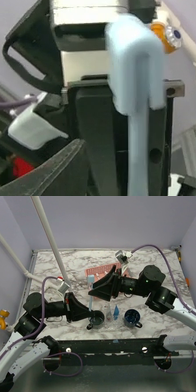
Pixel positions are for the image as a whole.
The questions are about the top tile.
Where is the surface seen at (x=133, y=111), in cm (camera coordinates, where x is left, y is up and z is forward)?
(-1.2, -0.5, 11.6)

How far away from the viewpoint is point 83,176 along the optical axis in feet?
0.456

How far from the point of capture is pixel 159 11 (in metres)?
0.599

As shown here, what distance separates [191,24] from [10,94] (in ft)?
1.327

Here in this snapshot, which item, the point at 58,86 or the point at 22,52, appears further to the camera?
the point at 58,86

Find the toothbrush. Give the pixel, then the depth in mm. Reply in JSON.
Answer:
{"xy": [135, 71], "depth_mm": 106}

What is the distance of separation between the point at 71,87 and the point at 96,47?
28 mm

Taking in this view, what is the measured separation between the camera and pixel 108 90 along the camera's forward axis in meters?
0.212

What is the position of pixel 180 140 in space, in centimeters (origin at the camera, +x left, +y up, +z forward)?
(-19.7, -10.3, 81.0)

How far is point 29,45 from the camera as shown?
28.3 centimetres

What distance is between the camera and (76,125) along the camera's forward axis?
0.223m

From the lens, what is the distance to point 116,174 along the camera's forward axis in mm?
206

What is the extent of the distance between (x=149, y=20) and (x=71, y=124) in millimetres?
82

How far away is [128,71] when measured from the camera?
0.346 feet

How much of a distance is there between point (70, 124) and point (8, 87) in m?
0.567

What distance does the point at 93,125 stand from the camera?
8.20 inches

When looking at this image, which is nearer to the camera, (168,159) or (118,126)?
(118,126)

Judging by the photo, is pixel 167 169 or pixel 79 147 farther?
pixel 167 169
